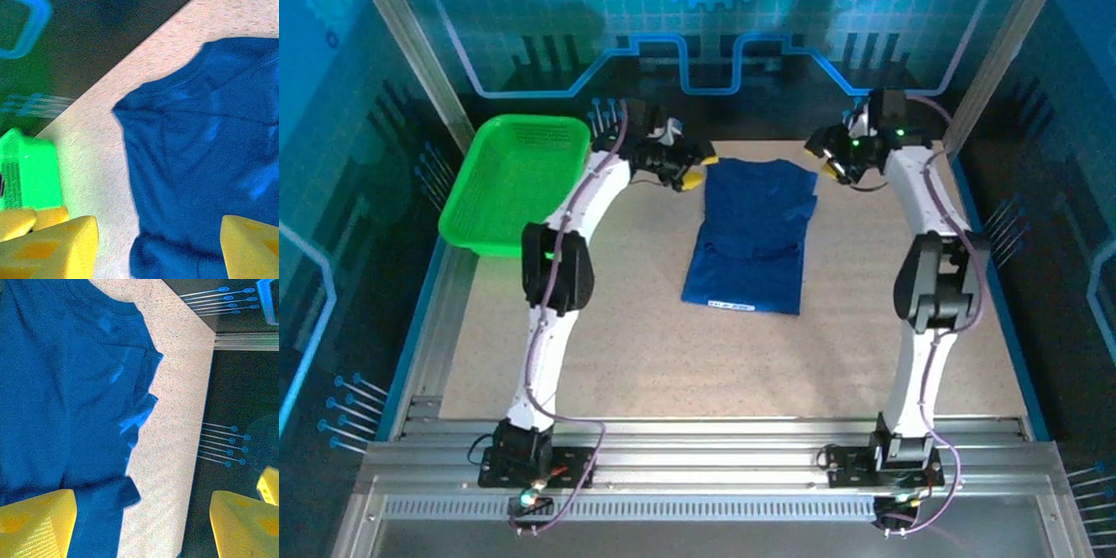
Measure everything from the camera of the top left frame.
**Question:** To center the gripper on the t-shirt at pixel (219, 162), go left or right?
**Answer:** Right.

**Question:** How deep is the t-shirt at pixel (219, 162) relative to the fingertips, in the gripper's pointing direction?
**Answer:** ~16.6 centimetres.

